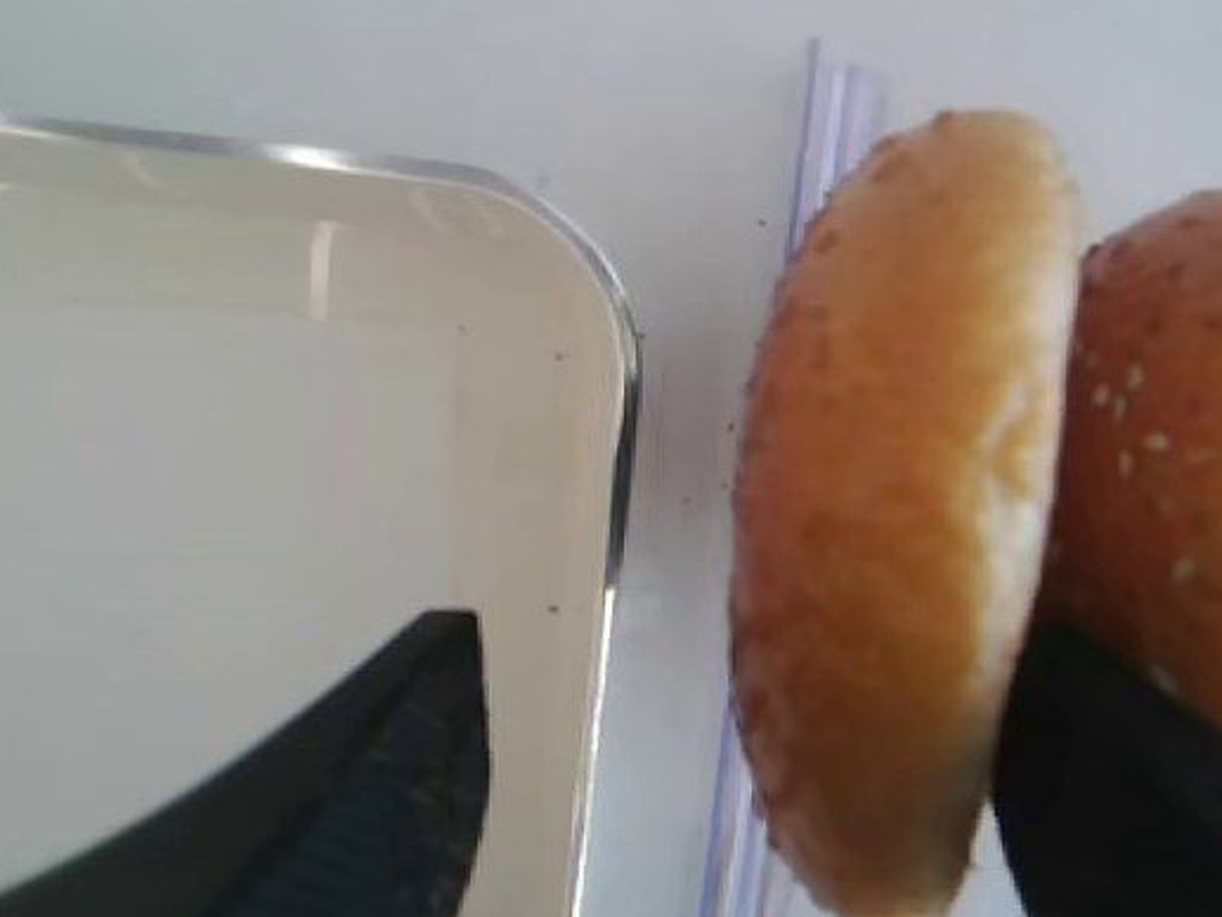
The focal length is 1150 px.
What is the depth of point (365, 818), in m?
0.088
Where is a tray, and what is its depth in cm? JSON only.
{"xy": [310, 393], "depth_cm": 19.0}
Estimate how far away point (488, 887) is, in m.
0.206
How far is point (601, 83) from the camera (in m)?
0.182
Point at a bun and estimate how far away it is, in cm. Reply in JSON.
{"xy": [894, 485], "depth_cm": 9.7}
